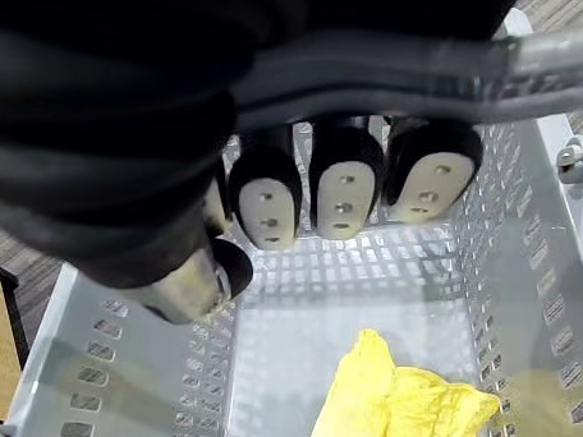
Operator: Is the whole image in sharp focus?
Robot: No, the dark parts of the hand closest to the camera are blurry.
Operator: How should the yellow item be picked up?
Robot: Pinch a raised fold gently.
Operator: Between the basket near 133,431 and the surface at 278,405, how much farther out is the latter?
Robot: 9.7 centimeters
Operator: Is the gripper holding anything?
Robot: No, the robot hand's fingers appear empty.
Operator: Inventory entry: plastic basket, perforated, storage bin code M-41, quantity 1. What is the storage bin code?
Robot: M-41
